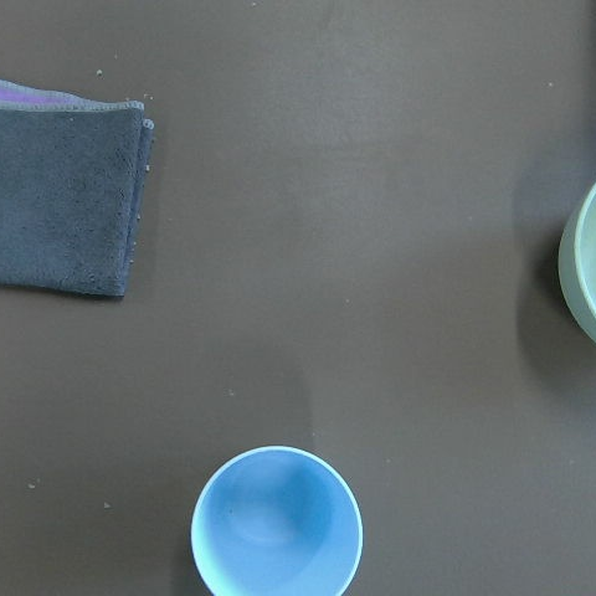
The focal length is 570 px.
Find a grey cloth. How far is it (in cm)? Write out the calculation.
Position in the image: (37, 199)
Edges: (32, 285), (43, 106)
Apparent size = √((43 - 32)² + (285 - 106)²) = 179 px
Actual size ≈ 11.6 cm
Depth = focal length × actual size / apparent size = 570 × 11.6 / 179 = 36.9 cm
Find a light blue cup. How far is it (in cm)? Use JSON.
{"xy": [277, 522], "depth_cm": 33.6}
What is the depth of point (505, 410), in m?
0.348
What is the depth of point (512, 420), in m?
0.348
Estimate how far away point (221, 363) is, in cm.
35.2
